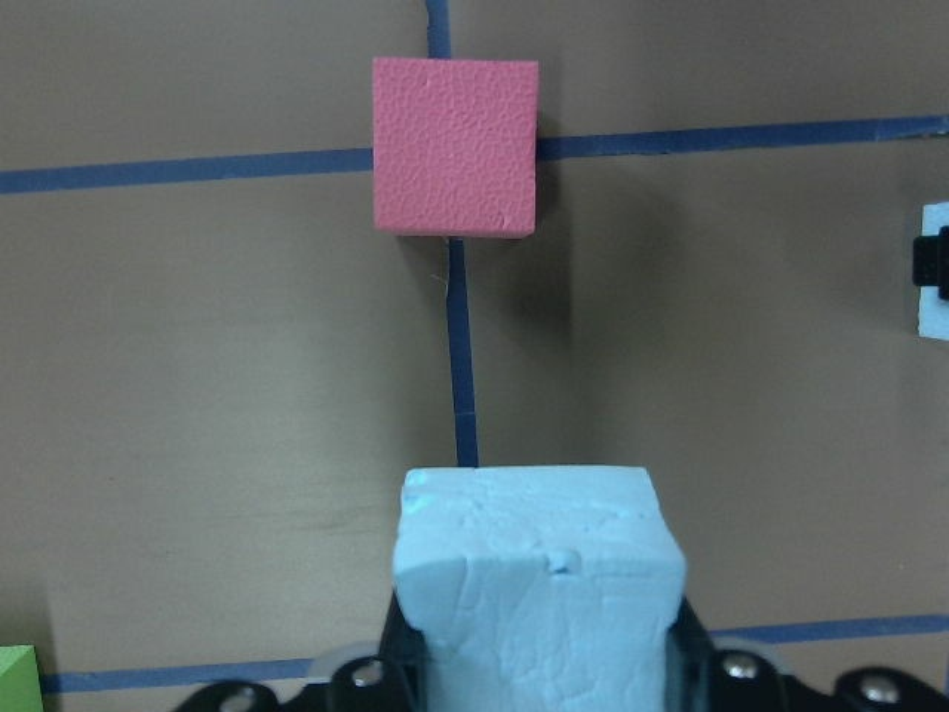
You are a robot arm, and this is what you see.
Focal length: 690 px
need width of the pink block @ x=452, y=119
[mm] About 57mm.
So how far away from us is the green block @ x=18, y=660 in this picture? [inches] About 12.6in.
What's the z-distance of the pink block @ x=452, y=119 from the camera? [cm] About 24.5cm.
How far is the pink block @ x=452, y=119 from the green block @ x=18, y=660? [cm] About 31.6cm.
